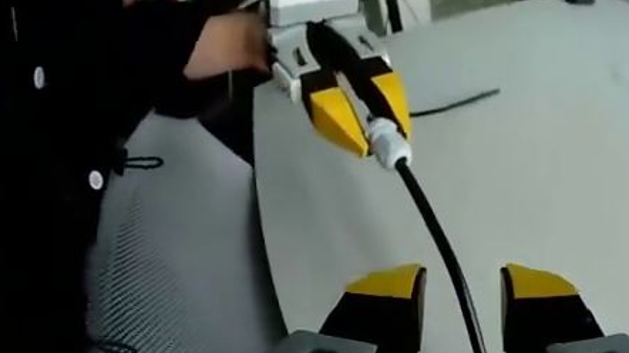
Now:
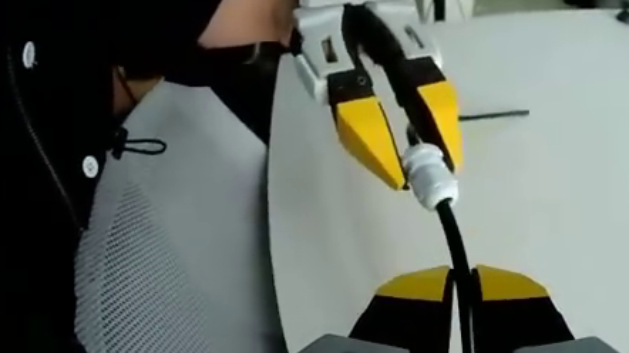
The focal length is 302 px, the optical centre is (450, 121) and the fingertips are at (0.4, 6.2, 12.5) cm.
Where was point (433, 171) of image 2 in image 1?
[389, 138]
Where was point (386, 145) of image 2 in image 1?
[351, 120]
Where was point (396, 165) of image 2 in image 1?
[360, 136]
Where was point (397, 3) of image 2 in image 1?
[349, 18]
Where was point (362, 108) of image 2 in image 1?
[330, 96]
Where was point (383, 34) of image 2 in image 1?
[340, 43]
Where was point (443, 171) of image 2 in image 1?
[397, 137]
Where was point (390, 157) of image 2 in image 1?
[355, 129]
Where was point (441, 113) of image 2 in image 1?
[392, 94]
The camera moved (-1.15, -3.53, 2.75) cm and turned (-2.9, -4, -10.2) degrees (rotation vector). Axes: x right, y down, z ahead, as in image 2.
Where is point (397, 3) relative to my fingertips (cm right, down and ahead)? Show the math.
Same point in image 1: (349, 18)
Lens distortion: too large to triangulate
Estimated depth ≈ 20.0 cm
Right of the camera ≈ -3.7 cm
Down from the camera ≈ -8.4 cm
From the fingertips = (right, down, depth) - fingertips = (-3.7, -8.4, 20.0) - (0.4, 6.2, 12.5) = (-4.1, -14.6, 7.5) cm
Would closing now pinch that exact spot? no
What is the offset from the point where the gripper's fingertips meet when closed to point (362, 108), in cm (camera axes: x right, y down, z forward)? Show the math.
Same point in image 1: (330, 96)
Lens distortion: too large to triangulate
Estimated depth ≈ 14.7 cm
Right of the camera = (x - centre x) * depth / focal length = (362 - 450) * 14.7 / 302 = -4.3 cm
Down from the camera = (y - centre y) * depth / focal length = (108 - 121) * 14.7 / 302 = -0.6 cm
From the fingertips = (right, down, depth) - fingertips = (-4.3, -0.6, 14.7) - (0.4, 6.2, 12.5) = (-4.7, -6.8, 2.2) cm
Would closing now pinch that exact spot? no
